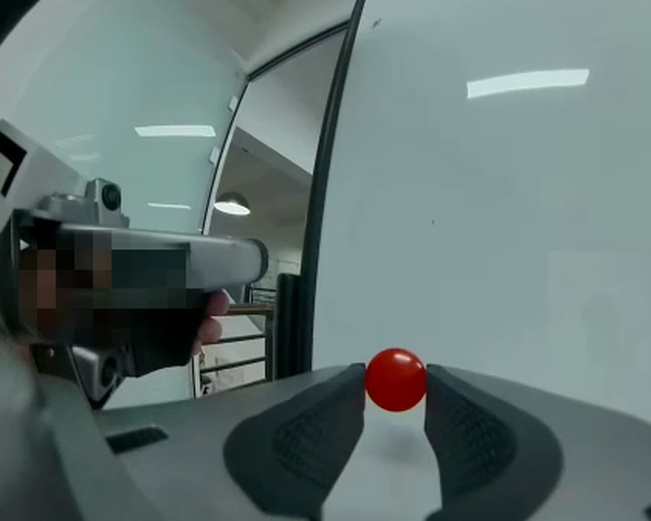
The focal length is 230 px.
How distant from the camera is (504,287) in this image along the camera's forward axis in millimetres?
125

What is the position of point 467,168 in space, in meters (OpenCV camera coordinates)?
(0.106, -0.073, 0.150)

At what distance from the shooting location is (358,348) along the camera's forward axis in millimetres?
189

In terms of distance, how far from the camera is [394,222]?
0.184 meters

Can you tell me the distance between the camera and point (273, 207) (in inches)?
133.24

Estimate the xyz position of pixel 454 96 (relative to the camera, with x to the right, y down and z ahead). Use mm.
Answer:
(109, -150, 162)

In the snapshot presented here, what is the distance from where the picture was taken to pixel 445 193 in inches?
6.28

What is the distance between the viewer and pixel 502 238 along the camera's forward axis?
0.424 feet

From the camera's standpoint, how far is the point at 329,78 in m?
1.689

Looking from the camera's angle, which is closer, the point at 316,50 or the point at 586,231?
the point at 586,231

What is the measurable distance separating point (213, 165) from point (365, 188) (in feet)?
4.217

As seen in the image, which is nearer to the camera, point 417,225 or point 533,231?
point 533,231

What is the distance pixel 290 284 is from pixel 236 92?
1.539m

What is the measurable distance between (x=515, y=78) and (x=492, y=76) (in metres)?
0.022

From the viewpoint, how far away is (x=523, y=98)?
0.402 ft

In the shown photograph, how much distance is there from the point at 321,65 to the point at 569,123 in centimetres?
209.6

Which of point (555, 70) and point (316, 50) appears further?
point (316, 50)

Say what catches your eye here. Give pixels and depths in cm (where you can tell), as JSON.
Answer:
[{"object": "magnet", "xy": [396, 379]}, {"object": "whiteboard", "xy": [592, 196], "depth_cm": 8.9}]
